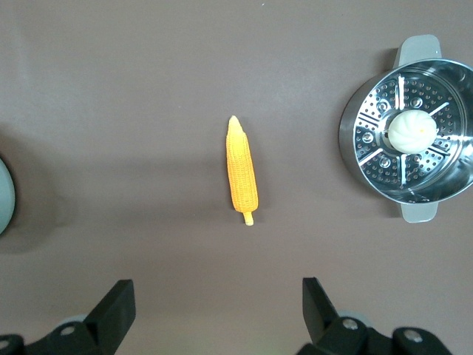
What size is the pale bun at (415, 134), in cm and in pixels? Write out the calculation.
Physical size ~ 7.8 cm
Endpoints: (396, 116), (428, 147)
Apparent size = sqrt((428 - 396)**2 + (147 - 116)**2) = 45 px
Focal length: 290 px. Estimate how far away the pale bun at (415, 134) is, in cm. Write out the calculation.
Depth = focal length * physical size / apparent size = 290 * 7.8 / 45 = 50.3 cm
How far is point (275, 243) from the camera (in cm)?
59.1
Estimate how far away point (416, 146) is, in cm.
50.6
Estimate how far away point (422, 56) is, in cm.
45.6
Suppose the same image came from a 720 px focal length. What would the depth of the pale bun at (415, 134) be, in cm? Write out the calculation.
Depth = focal length * physical size / apparent size = 720 * 7.8 / 45 = 124.8 cm
